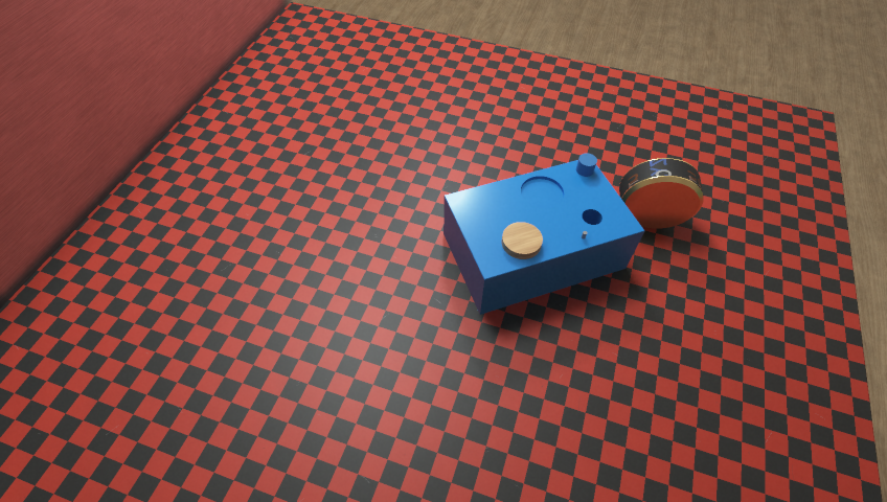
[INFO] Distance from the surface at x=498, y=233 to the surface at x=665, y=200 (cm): 19.5
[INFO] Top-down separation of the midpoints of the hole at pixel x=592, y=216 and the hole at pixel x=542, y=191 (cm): 5.8
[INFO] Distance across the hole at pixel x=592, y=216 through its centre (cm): 2.1
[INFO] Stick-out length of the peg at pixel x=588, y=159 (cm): 1.6
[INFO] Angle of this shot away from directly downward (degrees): 36
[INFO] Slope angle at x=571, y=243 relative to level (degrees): 0
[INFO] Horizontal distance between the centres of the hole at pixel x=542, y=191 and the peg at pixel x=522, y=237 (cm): 7.3
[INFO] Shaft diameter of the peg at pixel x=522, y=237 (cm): 3.9
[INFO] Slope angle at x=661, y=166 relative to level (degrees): 16
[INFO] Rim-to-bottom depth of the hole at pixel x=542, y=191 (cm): 0.4
